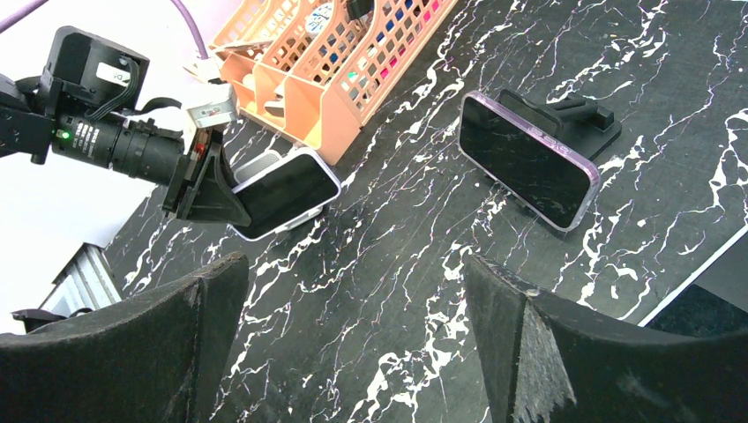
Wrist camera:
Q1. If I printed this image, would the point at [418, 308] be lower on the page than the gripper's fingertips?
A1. yep

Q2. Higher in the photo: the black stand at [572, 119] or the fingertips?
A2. the black stand at [572, 119]

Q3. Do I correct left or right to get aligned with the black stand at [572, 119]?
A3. right

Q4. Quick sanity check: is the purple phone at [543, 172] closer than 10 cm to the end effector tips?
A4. nope

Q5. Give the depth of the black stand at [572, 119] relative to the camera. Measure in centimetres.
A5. 35.8 cm

